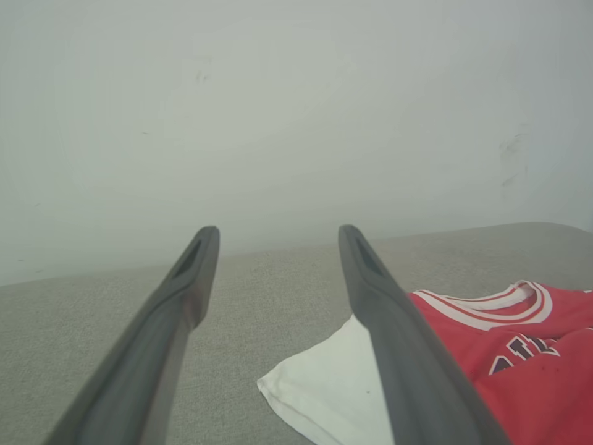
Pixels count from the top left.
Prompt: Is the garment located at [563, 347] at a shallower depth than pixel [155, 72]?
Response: Yes.

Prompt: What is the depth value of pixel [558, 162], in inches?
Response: 31.7in.

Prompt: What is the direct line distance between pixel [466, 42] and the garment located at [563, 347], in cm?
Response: 61.7cm.

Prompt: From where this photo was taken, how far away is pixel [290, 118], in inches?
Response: 22.5in.

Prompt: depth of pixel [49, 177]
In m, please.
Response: 0.501m.

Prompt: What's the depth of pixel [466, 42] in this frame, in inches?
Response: 23.7in.

